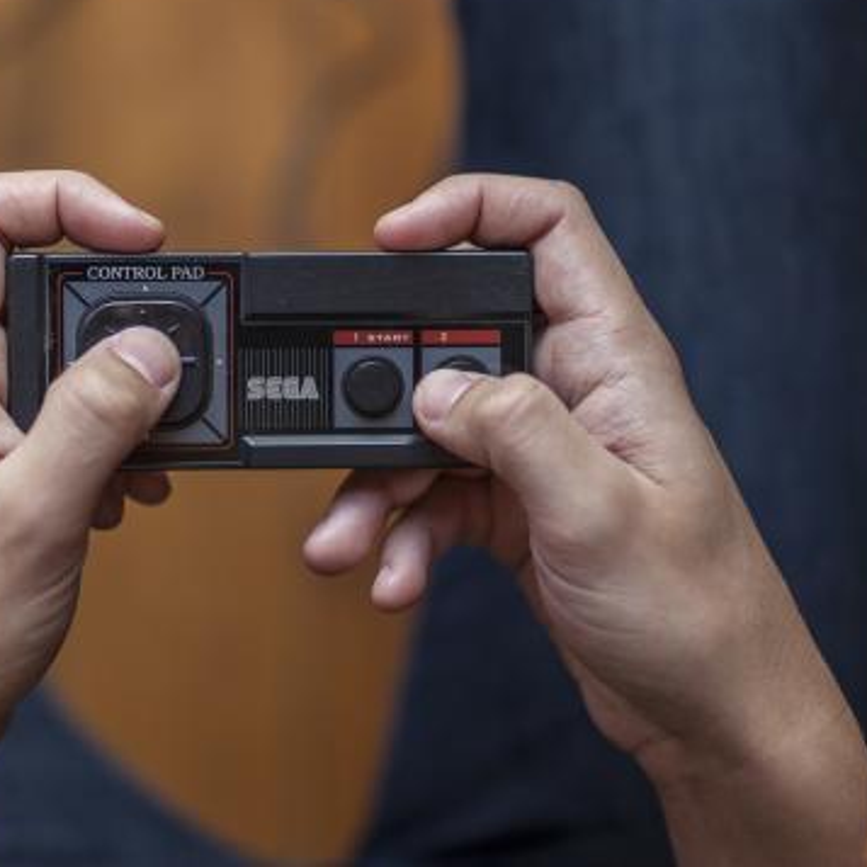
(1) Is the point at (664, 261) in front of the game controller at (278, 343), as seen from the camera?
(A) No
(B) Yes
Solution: (A) No
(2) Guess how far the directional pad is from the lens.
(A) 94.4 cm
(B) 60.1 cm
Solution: (B) 60.1 cm
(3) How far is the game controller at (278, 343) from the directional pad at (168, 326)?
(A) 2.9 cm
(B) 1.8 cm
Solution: (A) 2.9 cm
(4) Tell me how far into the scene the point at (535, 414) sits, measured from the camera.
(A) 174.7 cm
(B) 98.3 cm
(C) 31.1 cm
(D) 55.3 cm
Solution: (D) 55.3 cm
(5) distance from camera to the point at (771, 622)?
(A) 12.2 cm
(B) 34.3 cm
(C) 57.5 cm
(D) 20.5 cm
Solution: (C) 57.5 cm
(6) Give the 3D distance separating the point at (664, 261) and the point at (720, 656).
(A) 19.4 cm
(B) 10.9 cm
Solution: (A) 19.4 cm
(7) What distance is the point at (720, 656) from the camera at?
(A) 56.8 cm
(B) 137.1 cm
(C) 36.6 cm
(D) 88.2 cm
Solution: (A) 56.8 cm
